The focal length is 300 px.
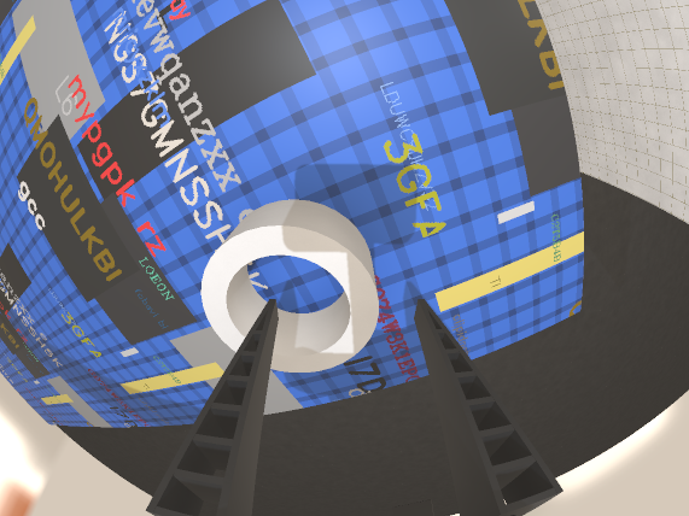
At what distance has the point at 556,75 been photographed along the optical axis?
0.15 meters

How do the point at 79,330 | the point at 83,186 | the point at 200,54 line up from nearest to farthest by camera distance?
the point at 200,54, the point at 83,186, the point at 79,330

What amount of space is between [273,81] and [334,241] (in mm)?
106

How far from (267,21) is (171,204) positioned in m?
0.14

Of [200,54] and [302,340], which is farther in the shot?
[302,340]

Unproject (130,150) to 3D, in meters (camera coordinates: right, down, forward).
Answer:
(-0.155, -0.080, 0.174)

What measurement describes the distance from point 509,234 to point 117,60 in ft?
1.04

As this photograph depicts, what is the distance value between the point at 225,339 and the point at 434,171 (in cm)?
17.8

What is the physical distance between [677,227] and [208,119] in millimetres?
2235

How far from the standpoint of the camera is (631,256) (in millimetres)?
1102

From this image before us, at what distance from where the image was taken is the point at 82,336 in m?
0.26

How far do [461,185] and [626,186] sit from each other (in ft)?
1.50

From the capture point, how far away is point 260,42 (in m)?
0.15

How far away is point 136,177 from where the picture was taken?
0.18 m

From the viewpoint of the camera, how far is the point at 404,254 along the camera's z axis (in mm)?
213

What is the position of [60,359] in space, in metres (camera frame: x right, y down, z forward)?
(-0.418, 0.150, 0.291)

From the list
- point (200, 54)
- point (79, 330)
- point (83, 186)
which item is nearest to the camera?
point (200, 54)

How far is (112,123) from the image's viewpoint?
16.3 centimetres

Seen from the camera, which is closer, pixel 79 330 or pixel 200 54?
pixel 200 54

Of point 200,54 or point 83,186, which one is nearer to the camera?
point 200,54

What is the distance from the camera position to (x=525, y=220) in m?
0.20

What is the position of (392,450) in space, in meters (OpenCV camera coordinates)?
(0.338, 1.319, 1.783)

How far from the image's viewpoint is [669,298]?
4.099 ft
